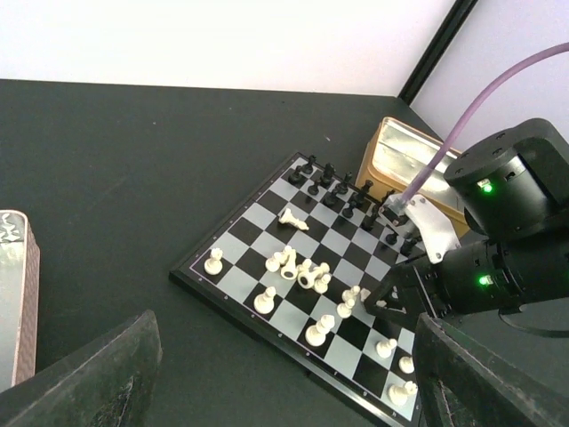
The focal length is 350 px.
Between the spot at (305, 272) and the spot at (133, 35), which is at greater depth? Format: JSON -> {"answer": "spot at (133, 35)"}
whats closer to the camera the spot at (361, 218) or the spot at (65, 297)
Format: JSON -> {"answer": "spot at (65, 297)"}
I'd like to know the distance between the spot at (133, 35) and the spot at (104, 218). (in inches) Format: JSON -> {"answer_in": 12.0}
How far from the camera would you say the spot at (104, 218) is in inches? Format: JSON -> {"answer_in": 14.7}
The spot at (92, 57) further away than the spot at (410, 27)? Format: JSON -> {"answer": false}
Quick check: how far is the spot at (305, 272) from the spot at (65, 297) in inches? Format: JSON -> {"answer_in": 8.9}
